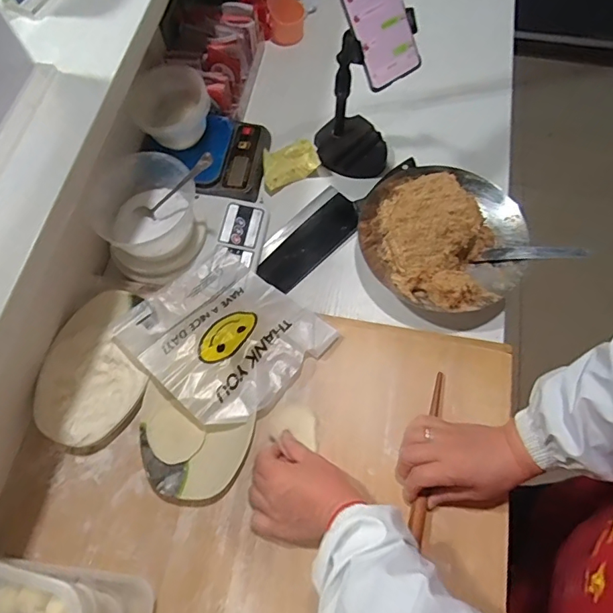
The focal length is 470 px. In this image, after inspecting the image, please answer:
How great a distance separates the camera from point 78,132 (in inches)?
17.31

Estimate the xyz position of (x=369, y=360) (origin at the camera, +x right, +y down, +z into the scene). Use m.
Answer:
(0.080, 0.068, 0.624)

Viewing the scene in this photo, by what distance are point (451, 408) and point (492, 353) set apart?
87 mm

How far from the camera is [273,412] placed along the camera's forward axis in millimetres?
592

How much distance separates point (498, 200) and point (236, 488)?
0.522m

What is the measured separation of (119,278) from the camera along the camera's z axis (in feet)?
2.235

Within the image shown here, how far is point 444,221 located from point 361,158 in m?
0.209

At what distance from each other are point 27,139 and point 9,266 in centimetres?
13.8

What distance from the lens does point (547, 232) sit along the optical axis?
2.103m

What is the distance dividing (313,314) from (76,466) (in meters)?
0.350

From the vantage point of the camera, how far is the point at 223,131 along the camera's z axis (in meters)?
0.757

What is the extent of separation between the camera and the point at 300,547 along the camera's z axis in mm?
549

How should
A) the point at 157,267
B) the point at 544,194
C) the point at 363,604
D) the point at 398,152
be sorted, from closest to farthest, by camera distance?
1. the point at 363,604
2. the point at 157,267
3. the point at 398,152
4. the point at 544,194

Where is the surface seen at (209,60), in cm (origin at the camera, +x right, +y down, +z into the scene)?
(-15.8, -40.3, 74.1)

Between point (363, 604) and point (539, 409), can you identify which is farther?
point (539, 409)

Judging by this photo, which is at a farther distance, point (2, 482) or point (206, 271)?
point (206, 271)

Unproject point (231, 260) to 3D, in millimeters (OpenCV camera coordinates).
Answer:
(-111, -69, 686)

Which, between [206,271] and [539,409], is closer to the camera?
[539,409]

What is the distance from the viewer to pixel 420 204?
628 millimetres

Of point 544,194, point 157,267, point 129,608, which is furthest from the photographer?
point 544,194

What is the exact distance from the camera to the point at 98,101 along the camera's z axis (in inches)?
17.87

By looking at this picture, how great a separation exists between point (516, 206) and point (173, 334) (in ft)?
1.647

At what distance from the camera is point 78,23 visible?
48.5cm
